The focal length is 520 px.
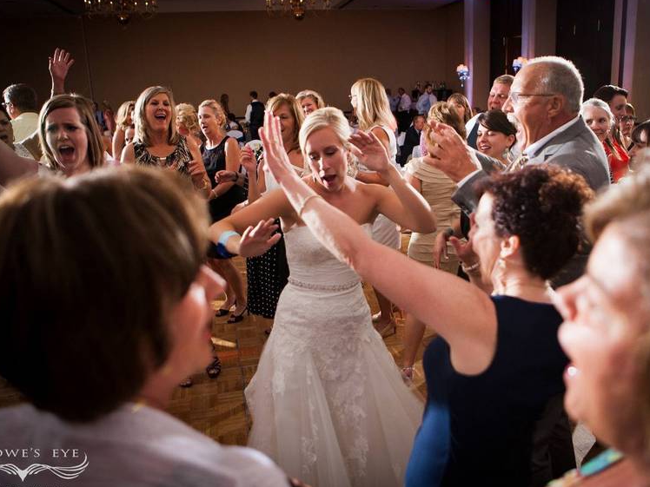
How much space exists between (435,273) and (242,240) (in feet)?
2.64

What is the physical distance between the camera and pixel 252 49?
49.5 feet

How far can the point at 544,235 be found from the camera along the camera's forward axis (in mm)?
1052

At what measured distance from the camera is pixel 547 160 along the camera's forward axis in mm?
2081

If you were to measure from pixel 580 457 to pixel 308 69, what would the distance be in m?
14.7

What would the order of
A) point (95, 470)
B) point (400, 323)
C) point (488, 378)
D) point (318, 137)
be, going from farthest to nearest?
point (400, 323) → point (318, 137) → point (488, 378) → point (95, 470)

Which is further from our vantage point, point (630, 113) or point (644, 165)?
point (630, 113)

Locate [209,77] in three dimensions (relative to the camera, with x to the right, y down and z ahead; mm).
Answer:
(-3299, -4779, 15133)

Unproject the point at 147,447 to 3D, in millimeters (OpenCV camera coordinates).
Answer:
(-185, 214, 556)

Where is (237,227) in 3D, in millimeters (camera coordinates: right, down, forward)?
(-332, -60, 2009)

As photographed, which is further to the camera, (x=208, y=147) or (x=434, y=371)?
(x=208, y=147)

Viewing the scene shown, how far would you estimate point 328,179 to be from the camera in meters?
2.11

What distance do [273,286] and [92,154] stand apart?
1350mm

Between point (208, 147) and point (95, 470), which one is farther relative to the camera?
point (208, 147)

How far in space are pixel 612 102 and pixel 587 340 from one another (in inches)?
171

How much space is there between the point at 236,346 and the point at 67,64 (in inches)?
77.4

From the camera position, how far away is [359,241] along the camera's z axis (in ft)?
3.68

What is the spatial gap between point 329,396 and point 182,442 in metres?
1.50

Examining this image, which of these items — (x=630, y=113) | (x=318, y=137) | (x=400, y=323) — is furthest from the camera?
(x=630, y=113)

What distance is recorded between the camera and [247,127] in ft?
36.0

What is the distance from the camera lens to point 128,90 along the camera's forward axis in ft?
48.6

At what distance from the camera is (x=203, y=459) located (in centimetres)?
56

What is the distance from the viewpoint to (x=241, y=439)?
2.44 meters
